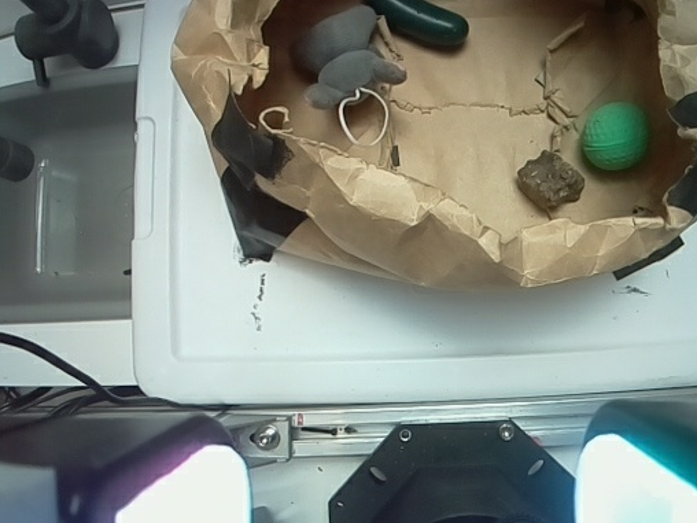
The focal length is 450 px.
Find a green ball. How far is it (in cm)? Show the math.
Position in the image: (616, 137)
Edge pixels: (614, 102), (614, 170)
Apparent size = 170 − 102 = 68 px
Physical size ≈ 4.2 cm
Depth = focal length × physical size ÷ apparent size = 450 × 4.2 ÷ 68 = 27.8 cm
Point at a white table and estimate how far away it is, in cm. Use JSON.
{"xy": [446, 324], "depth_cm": 28.8}
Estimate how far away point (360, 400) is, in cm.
28.7
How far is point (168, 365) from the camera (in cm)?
29.0
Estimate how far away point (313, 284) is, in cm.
29.2
